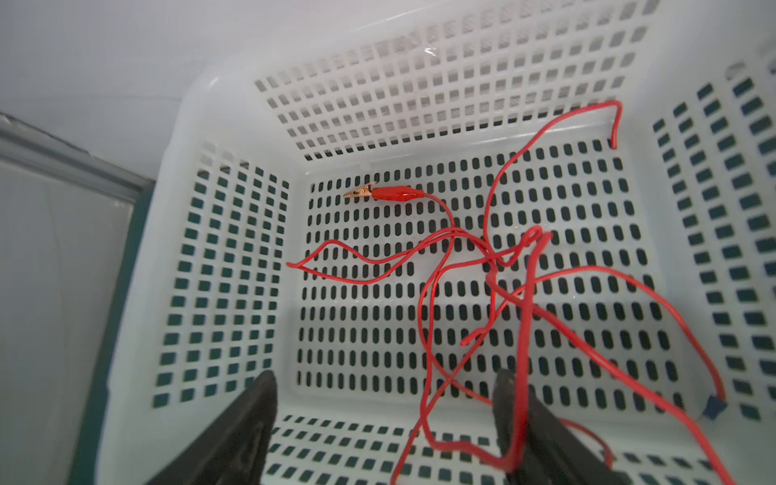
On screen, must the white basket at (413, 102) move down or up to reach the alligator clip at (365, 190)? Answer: down
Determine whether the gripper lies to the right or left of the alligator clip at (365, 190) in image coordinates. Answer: right
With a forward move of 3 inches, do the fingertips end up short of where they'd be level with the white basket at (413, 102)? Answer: yep
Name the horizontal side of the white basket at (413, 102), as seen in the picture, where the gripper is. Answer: left
